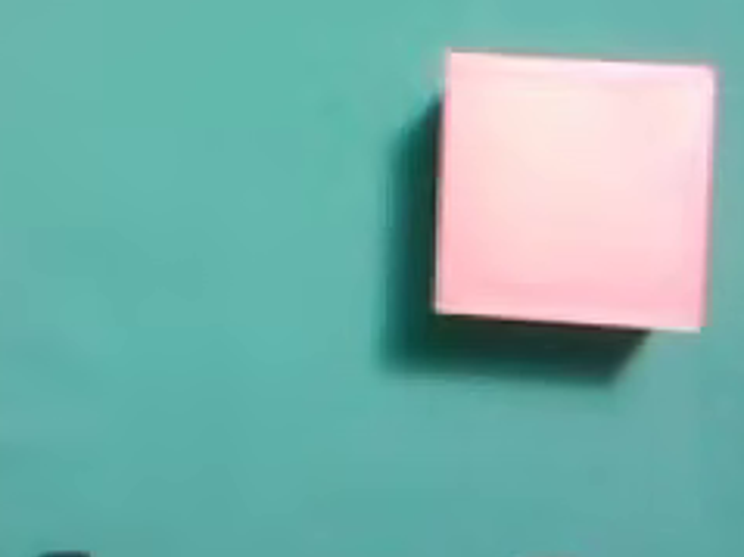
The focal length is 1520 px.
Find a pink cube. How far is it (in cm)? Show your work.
Position in the image: (574, 160)
Edges: (442, 185), (710, 199)
Size in pixels = √((710 − 442)² + (199 − 185)²) = 268 px
True size ≈ 3.0 cm
Depth = focal length × true size ÷ size in pixels = 1520 × 3.0 ÷ 268 = 17.0 cm
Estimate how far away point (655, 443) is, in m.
0.201
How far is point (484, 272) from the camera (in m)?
0.173
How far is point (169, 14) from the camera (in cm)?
20.5
